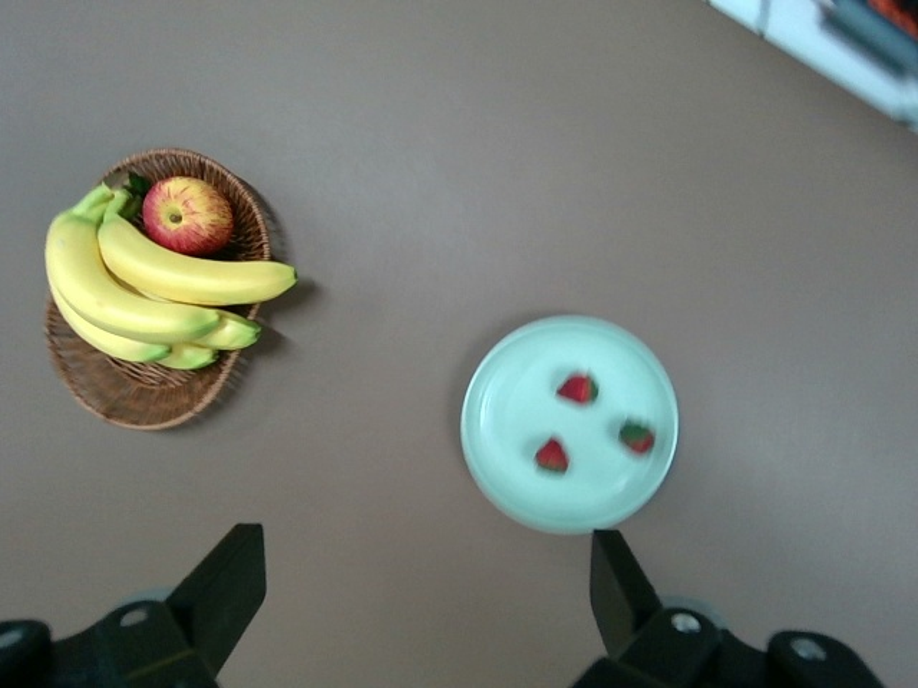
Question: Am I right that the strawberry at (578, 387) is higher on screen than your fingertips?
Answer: Yes

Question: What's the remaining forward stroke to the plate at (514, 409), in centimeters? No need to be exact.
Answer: 37 centimeters

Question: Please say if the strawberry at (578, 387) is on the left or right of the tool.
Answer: Right

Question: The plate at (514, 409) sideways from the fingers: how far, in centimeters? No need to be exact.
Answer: Right: 6 centimeters

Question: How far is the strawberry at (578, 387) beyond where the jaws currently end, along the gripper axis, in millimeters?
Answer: 355 millimeters

